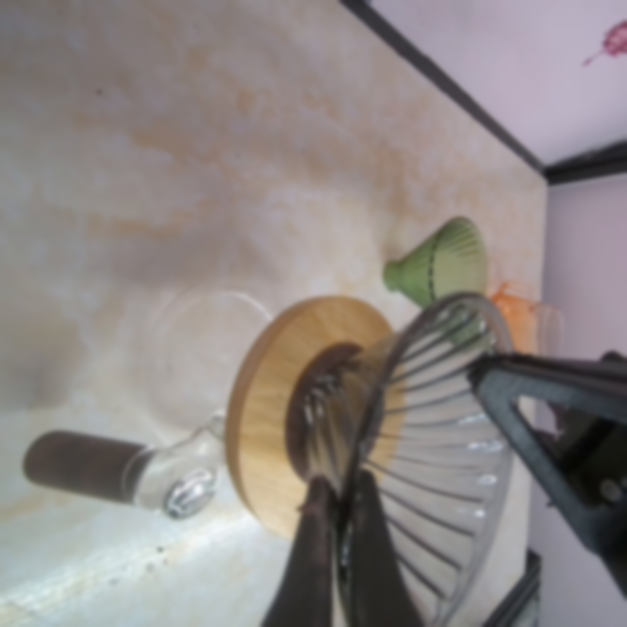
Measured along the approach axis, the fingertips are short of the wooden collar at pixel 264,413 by 4 cm.
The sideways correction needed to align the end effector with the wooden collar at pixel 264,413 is 3 cm left.
